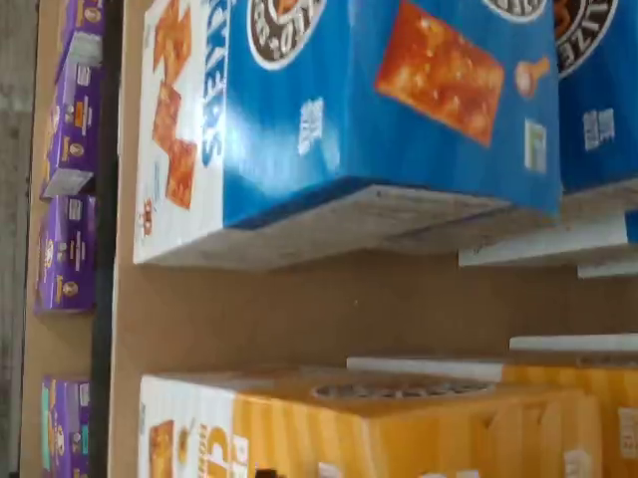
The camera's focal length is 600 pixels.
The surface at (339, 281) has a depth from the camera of 0.382 meters.
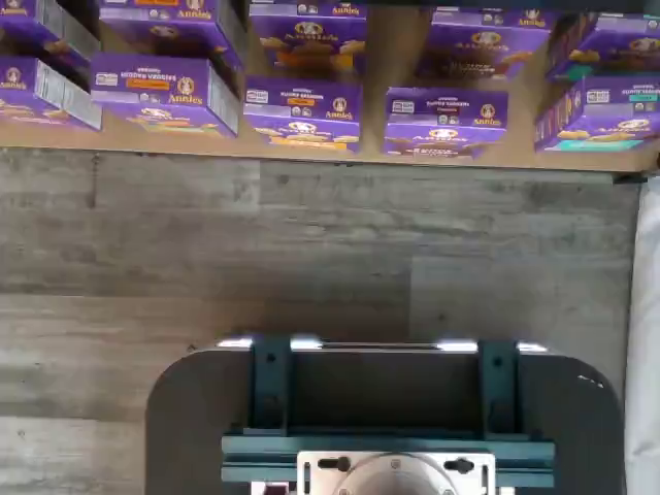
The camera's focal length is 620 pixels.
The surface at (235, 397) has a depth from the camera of 0.674 meters.
